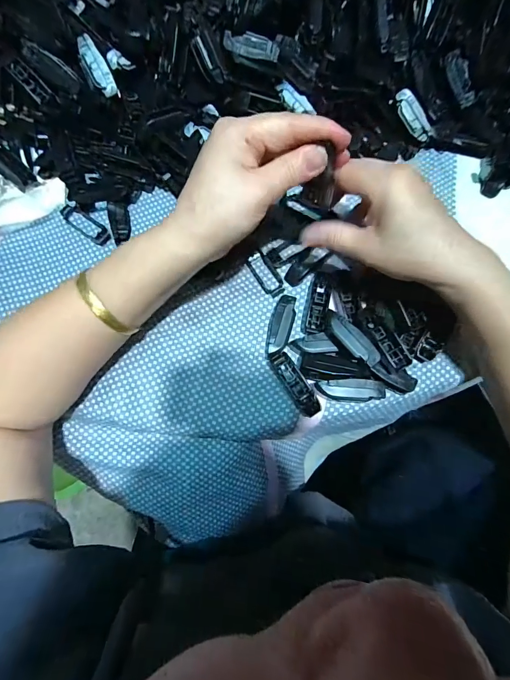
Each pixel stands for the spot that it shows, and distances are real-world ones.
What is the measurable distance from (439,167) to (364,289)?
0.16 meters

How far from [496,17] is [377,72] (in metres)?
0.10

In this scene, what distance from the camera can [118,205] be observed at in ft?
1.12

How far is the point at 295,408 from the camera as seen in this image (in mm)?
297

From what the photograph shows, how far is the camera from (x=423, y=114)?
33.1 cm

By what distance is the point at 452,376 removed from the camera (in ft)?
1.00

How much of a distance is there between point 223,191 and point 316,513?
14.13 inches

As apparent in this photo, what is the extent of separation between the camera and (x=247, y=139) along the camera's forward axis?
209 mm

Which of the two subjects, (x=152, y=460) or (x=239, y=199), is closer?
(x=239, y=199)

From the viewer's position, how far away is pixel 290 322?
1.014 feet

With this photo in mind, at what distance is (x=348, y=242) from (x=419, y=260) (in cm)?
4.9

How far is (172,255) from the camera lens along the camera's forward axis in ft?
0.72

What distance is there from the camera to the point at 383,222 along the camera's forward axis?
0.23m

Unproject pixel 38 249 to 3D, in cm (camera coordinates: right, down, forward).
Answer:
(-20.8, -8.7, 34.6)

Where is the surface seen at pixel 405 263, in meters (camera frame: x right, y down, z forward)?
(0.100, -0.051, 0.239)

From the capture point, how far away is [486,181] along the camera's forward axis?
1.149 ft

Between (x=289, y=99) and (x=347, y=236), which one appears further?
(x=289, y=99)

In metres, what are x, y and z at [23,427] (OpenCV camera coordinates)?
(-0.171, 0.065, 0.266)

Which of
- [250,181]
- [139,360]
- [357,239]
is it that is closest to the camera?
[250,181]

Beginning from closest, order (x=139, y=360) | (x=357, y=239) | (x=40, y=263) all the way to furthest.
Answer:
(x=357, y=239) < (x=139, y=360) < (x=40, y=263)

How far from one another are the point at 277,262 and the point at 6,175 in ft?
0.87

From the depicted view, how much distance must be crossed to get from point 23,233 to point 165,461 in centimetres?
25.9
